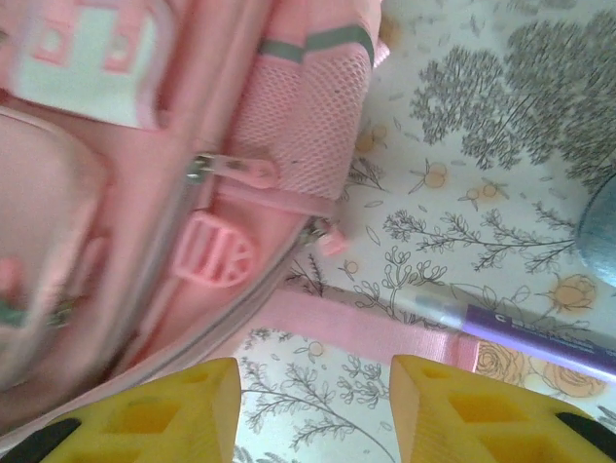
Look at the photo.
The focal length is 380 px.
1. distance from camera to the point at (329, 96)?
1. 37.8 cm 2. 77.8 cm 3. 8.9 cm 4. 18.3 cm
4. 18.3 cm
2. distance from camera to the point at (199, 320)?
1. 18.4 cm 2. 7.1 cm 3. 29.7 cm 4. 11.4 cm
1. 18.4 cm
3. distance from camera to the point at (59, 128)?
1. 2.2 cm 2. 4.7 cm 3. 9.8 cm 4. 20.5 cm
4. 20.5 cm
4. distance from camera to the point at (416, 286)?
1. 21.8 cm 2. 10.2 cm
1. 21.8 cm
5. distance from camera to the point at (534, 100)?
1. 148.8 cm 2. 20.6 cm 3. 76.9 cm 4. 39.8 cm
2. 20.6 cm
6. distance from camera to the point at (144, 49)?
1. 19.2 cm 2. 71.4 cm 3. 37.1 cm 4. 137.6 cm
1. 19.2 cm
7. Checking: how far is the point at (105, 321) from my camera right now?
1. 38.8 cm 2. 18.8 cm
2. 18.8 cm
8. Q: distance between the point at (59, 128) and the point at (144, 49)?
1. 0.7 cm 2. 6.4 cm 3. 3.1 cm 4. 1.5 cm
2. 6.4 cm
